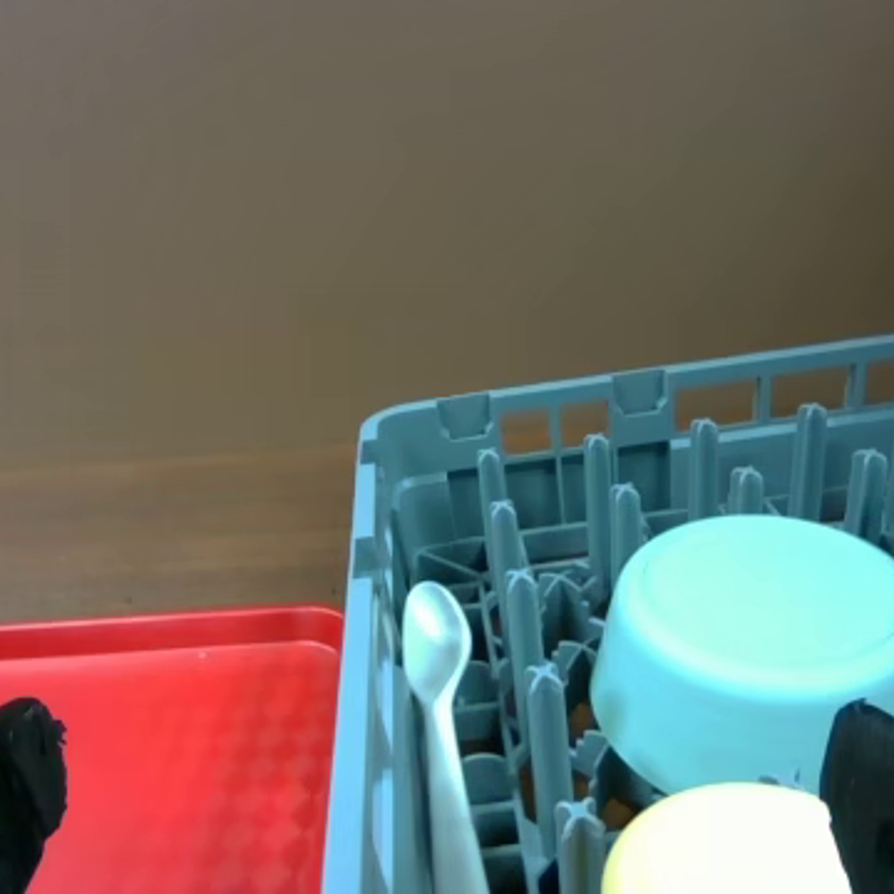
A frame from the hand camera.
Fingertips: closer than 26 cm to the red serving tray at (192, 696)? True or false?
False.
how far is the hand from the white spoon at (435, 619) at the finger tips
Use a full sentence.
Measured at the fingertips, my distance to the white spoon at (435, 619) is 23.7 cm.
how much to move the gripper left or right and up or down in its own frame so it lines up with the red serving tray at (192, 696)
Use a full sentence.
The sideways and vertical offset from the gripper's axis to the red serving tray at (192, 696) is 12.4 cm to the left and 20.5 cm down.
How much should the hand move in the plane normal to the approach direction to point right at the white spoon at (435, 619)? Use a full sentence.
The in-plane displacement from the gripper axis to the white spoon at (435, 619) amounts to 0.4 cm to the left and 13.1 cm down.
